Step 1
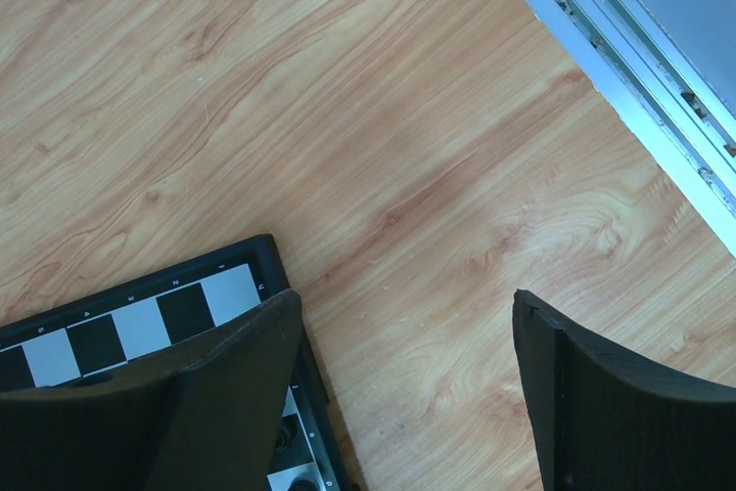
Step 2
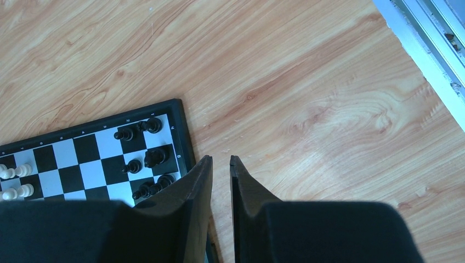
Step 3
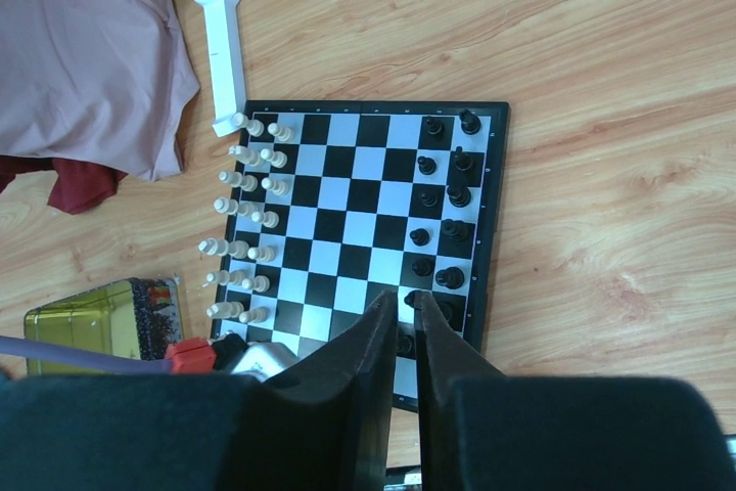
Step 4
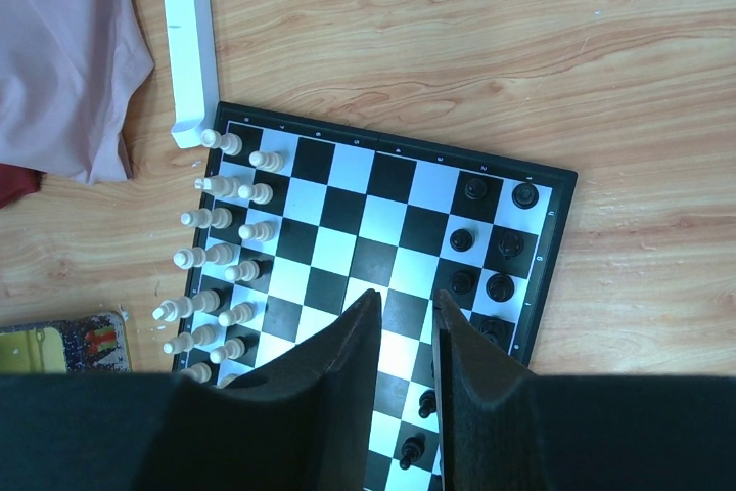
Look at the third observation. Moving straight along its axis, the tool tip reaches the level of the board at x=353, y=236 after nineteen centimetres.
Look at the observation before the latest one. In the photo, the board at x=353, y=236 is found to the left of the gripper.
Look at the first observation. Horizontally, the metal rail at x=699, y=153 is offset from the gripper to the right.
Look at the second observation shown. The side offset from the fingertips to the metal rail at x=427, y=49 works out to twenty centimetres to the right.
